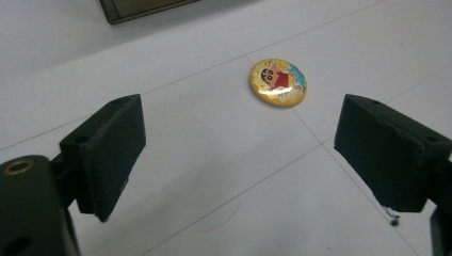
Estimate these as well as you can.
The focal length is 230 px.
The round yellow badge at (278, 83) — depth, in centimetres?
16.6 centimetres.
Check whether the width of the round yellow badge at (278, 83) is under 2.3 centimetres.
No
